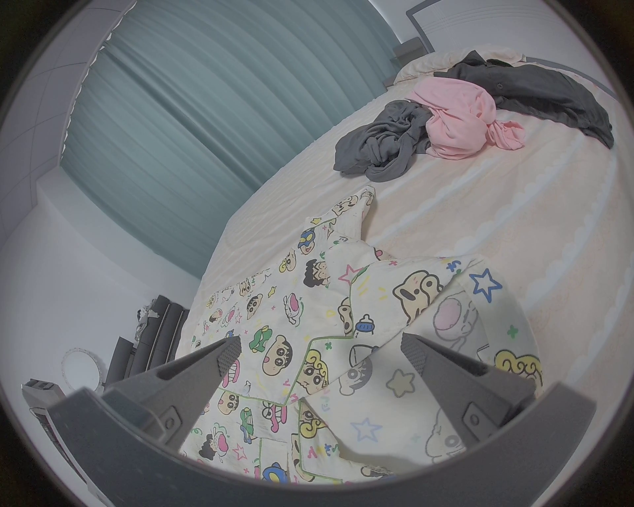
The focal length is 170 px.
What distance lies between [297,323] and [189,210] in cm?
187.5

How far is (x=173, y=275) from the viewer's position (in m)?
1.803

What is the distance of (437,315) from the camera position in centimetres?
12.0

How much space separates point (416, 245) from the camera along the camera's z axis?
0.174m

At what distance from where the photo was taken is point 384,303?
14.0 centimetres

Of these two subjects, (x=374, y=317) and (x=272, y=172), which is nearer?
(x=374, y=317)

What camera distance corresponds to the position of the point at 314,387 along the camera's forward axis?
0.148 m

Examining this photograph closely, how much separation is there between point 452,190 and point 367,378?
0.770 feet

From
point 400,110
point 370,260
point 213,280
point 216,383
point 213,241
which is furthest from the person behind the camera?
point 213,241

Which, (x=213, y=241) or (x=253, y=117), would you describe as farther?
(x=213, y=241)

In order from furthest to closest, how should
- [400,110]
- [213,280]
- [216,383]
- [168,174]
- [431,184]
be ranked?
[168,174] → [213,280] → [400,110] → [431,184] → [216,383]

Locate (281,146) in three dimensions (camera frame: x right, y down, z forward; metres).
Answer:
(-0.282, -0.870, 1.234)

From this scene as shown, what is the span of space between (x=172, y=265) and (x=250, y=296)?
7.610 feet

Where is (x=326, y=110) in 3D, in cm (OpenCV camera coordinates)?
(7.4, -111.2, 108.2)

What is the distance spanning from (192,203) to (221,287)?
1.466 meters

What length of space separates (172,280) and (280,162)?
1941mm

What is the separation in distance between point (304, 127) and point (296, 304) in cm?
141.1

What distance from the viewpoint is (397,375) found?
0.114 metres

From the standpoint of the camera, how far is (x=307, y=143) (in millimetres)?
1239

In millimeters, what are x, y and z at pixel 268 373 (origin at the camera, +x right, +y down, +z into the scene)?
(-62, 154, 189)

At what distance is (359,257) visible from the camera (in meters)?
0.181

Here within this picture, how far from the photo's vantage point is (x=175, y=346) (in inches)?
53.93

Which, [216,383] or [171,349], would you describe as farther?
[171,349]
